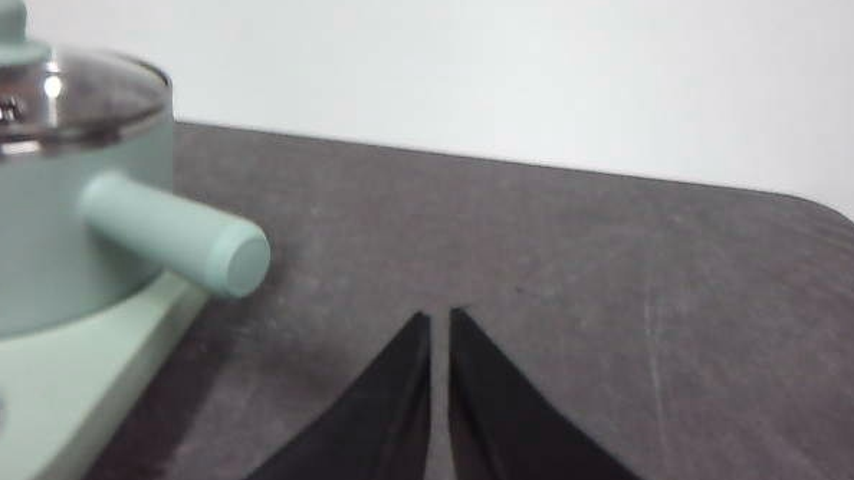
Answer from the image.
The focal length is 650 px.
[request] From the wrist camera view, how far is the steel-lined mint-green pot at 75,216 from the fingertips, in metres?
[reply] 0.219 m.
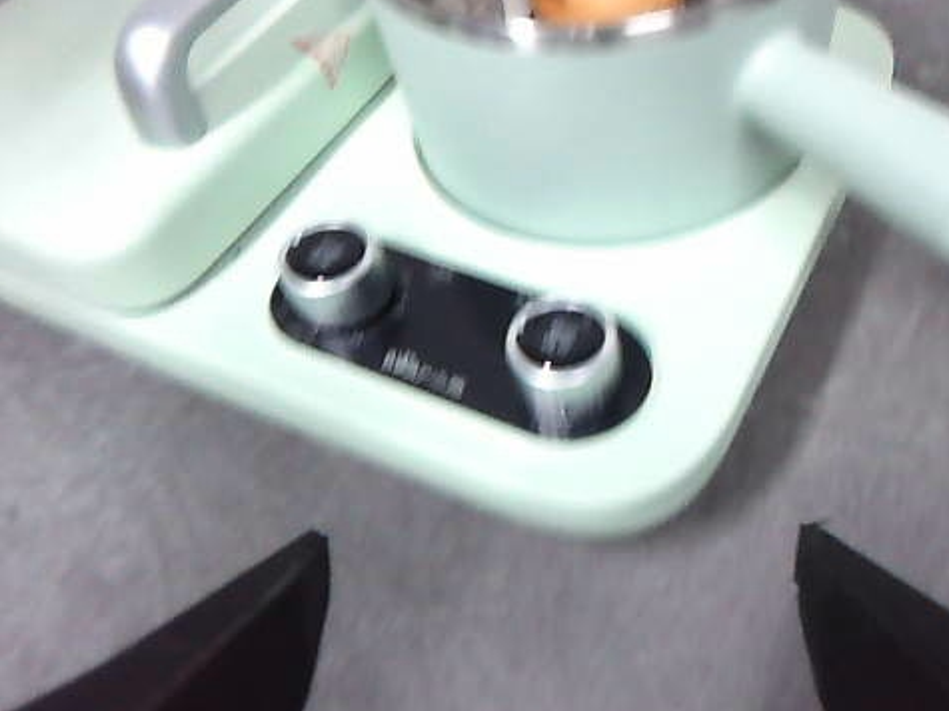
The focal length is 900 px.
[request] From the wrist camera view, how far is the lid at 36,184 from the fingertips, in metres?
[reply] 0.272 m.
